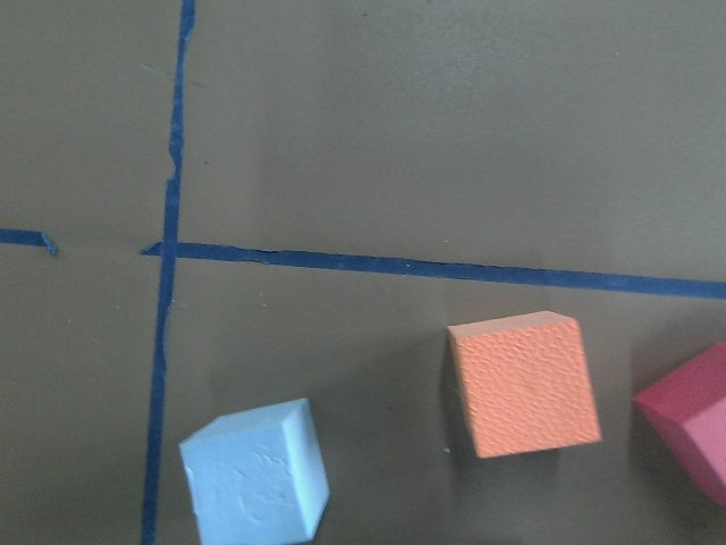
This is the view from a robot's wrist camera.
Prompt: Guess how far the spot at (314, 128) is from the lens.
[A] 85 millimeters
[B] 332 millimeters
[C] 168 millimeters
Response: [B]

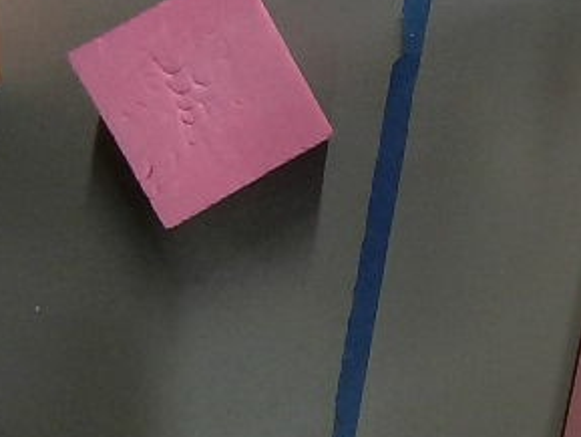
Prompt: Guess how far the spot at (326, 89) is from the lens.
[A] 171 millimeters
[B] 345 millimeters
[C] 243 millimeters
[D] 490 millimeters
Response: [B]

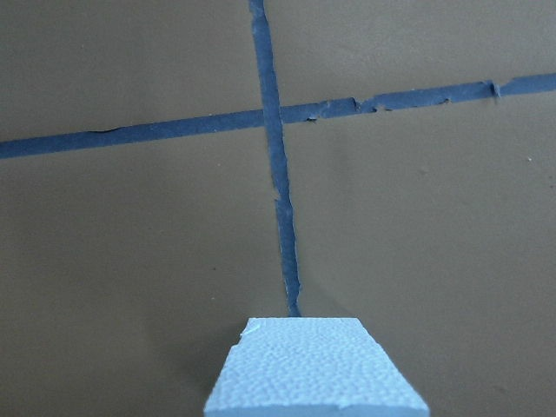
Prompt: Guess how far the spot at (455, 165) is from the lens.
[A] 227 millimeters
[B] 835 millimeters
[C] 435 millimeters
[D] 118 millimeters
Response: [A]

